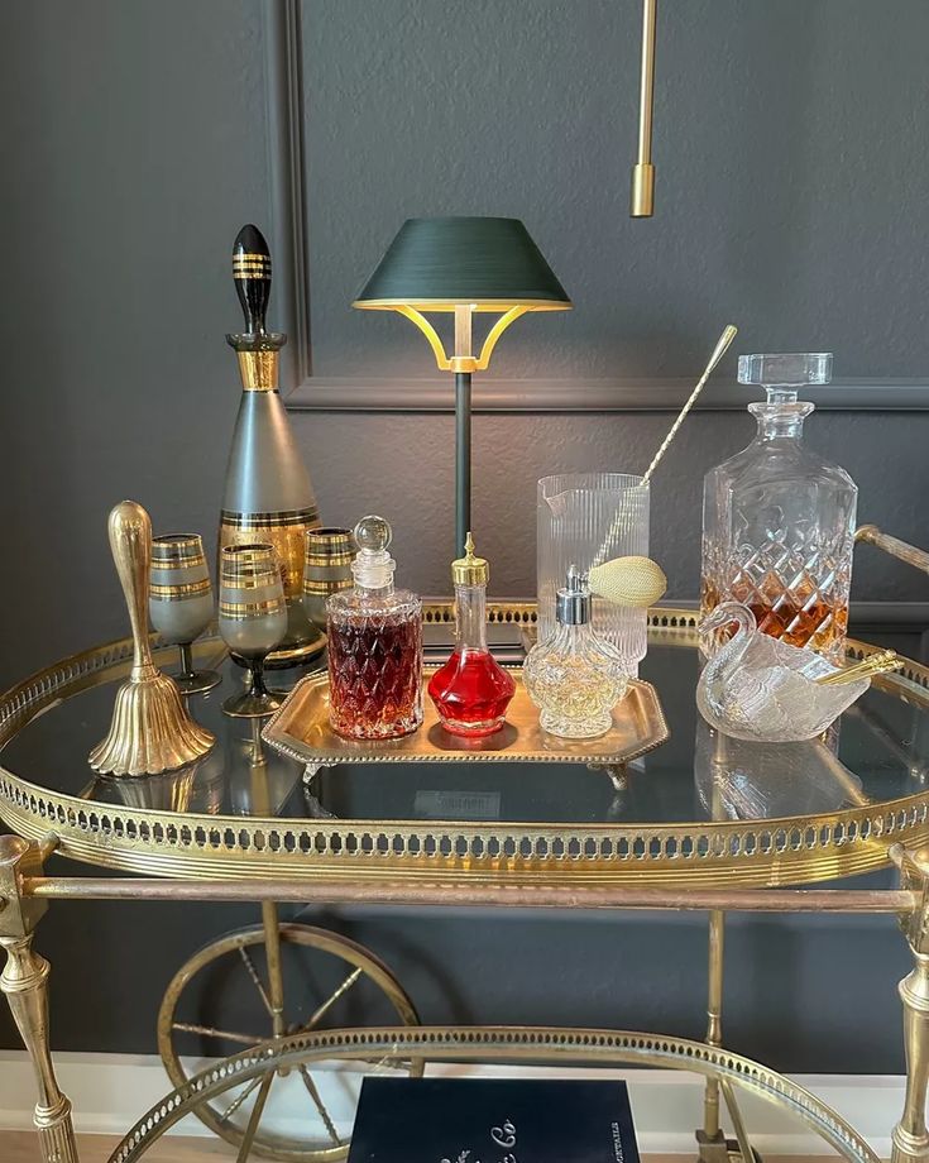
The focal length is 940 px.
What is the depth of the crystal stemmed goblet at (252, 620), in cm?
67.2
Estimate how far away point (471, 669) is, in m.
0.660
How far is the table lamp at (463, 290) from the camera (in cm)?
68.5
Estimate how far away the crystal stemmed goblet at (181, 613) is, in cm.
71.6
